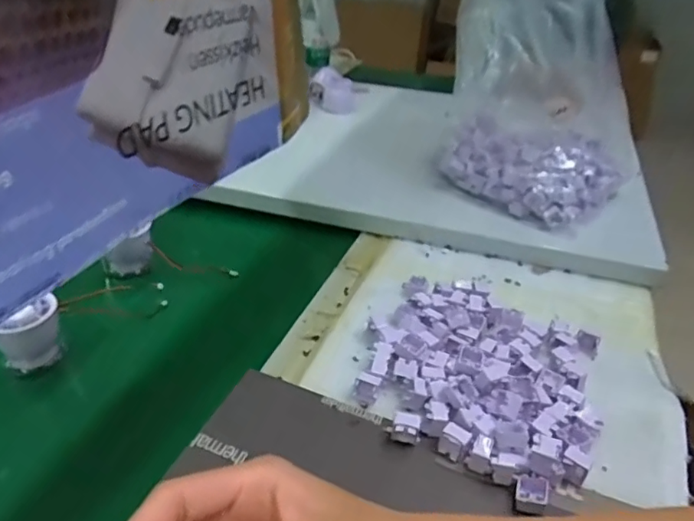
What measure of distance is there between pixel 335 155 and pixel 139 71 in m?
0.83

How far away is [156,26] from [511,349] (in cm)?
39.0

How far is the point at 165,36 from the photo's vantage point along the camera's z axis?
0.759 ft

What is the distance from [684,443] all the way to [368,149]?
74.1cm

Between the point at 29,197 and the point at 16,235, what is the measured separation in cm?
1.3

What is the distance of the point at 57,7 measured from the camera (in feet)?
0.59

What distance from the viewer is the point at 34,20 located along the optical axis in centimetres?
17.4

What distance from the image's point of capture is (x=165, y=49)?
23.2cm

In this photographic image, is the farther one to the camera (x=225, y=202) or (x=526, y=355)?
(x=225, y=202)

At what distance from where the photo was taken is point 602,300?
606 mm

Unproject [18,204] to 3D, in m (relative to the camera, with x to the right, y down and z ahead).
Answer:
(-0.108, -0.018, 0.182)

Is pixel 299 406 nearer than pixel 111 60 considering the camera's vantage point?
No

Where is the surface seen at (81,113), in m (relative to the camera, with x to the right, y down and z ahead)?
(-0.095, -0.053, 0.199)

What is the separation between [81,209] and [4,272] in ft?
0.12

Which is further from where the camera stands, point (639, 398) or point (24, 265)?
point (639, 398)

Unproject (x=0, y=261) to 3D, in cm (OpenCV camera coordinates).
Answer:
(-11.3, 0.0, 18.0)

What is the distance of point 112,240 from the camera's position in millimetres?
224

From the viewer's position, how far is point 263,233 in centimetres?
71.2

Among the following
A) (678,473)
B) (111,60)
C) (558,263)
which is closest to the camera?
(111,60)

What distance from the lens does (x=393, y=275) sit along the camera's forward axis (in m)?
0.62

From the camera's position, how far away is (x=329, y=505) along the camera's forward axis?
239mm

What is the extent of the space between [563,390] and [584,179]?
1.132 ft

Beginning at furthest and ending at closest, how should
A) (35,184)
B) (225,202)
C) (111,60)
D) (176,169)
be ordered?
(225,202) → (176,169) → (111,60) → (35,184)
